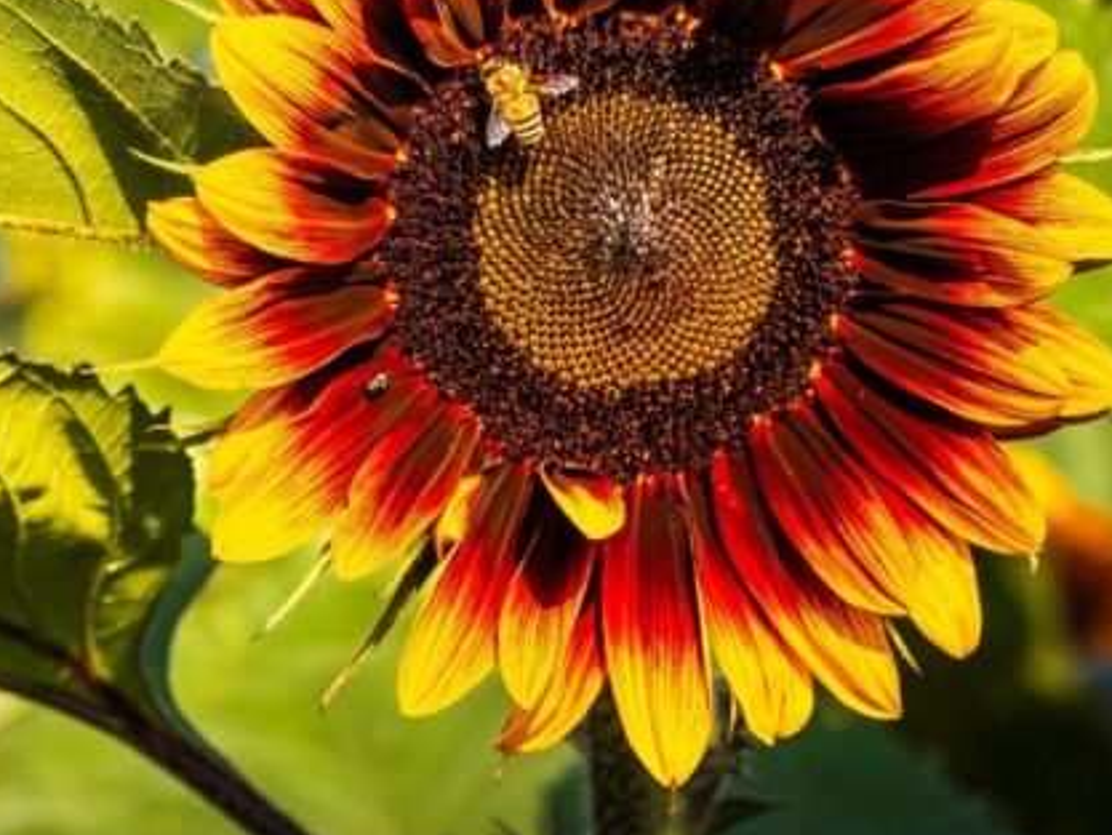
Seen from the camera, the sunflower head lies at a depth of fifty-four centimetres.
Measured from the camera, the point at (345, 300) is fifty-four centimetres away.
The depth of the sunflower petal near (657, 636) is fifty-two centimetres.
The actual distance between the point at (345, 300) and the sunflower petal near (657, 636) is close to seven centimetres.
